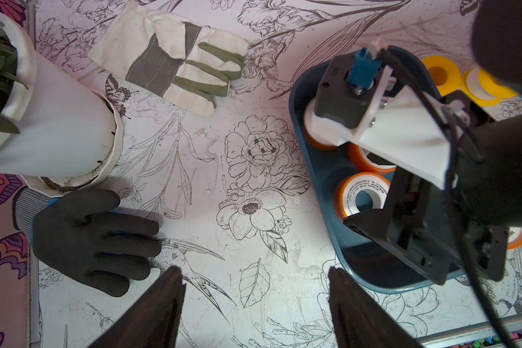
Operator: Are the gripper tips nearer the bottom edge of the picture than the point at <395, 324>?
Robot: No.
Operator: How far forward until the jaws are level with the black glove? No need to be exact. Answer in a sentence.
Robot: For the fingertips to be even with the black glove, the arm must advance 135 mm.
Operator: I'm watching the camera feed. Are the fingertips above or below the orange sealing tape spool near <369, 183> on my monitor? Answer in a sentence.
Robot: In the camera image, the fingertips are below the orange sealing tape spool near <369, 183>.
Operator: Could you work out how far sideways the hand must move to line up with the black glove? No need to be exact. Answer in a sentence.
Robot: Centering the tool tip on the black glove calls for a sideways translation of 212 mm left.
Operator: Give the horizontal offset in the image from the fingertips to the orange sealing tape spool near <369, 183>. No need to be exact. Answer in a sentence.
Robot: The lateral move that lines the hand up with the orange sealing tape spool near <369, 183> is 142 mm right.
